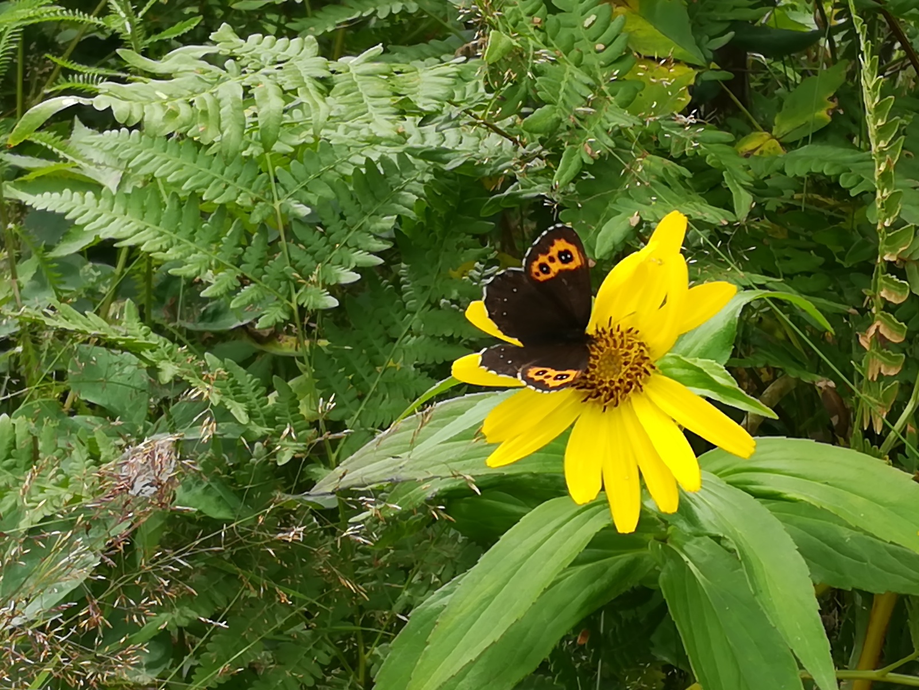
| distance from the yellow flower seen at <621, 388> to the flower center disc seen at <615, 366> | 0.5 cm |
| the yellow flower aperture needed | 6.9 cm |
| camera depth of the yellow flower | 26.2 cm |
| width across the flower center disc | 1.9 cm |
